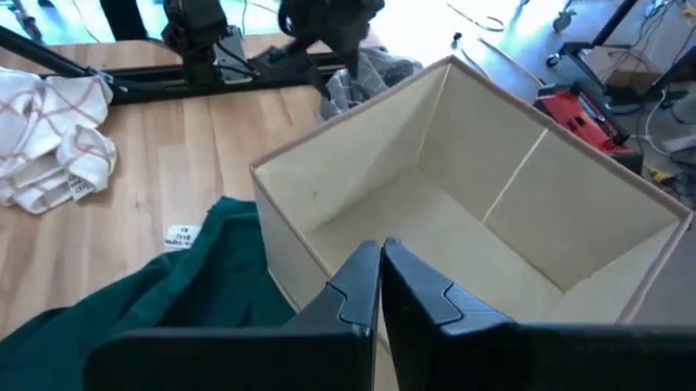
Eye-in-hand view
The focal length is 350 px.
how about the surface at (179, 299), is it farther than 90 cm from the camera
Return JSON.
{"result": false}

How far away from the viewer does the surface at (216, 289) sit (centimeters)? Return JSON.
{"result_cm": 43.0}

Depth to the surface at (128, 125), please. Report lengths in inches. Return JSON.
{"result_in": 22.7}

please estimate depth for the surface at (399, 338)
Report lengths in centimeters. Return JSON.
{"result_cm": 8.1}

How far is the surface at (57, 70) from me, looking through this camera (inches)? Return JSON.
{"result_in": 20.9}

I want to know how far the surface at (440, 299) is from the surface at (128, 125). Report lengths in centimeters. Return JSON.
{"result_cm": 64.8}

